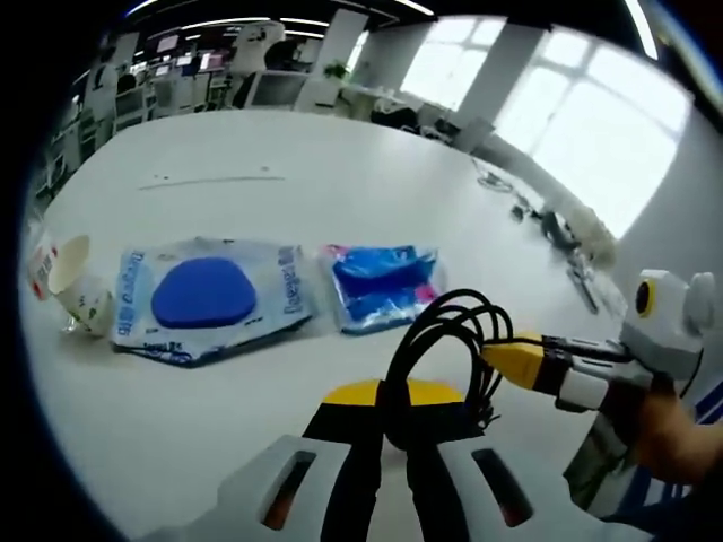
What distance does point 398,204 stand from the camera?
41.8 cm

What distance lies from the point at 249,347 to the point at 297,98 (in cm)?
188.0

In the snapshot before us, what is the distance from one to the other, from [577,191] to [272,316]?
2281 mm

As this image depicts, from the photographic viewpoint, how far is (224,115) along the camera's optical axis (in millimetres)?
523

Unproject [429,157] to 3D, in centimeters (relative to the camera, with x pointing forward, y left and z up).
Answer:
(74.2, -15.5, 41.6)

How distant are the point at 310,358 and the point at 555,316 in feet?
1.434

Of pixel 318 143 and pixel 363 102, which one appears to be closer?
pixel 318 143

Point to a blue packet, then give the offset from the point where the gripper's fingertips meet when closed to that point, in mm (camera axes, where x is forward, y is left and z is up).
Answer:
[382, 285], offset (129, 0, 43)

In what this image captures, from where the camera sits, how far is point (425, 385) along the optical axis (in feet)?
0.309

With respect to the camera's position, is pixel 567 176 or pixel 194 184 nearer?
pixel 194 184

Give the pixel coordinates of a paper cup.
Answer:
(76,277)

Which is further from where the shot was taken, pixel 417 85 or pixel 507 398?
pixel 417 85

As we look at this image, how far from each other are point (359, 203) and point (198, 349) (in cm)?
31.2

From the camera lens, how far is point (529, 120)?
1.641m

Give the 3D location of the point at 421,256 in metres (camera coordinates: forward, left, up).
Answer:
(0.268, -0.042, 0.024)

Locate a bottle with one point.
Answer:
(40,261)

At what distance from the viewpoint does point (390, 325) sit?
240 millimetres

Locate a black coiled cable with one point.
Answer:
(446,340)

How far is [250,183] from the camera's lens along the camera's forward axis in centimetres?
31.9

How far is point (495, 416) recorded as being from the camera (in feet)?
0.675

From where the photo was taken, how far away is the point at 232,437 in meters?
0.121
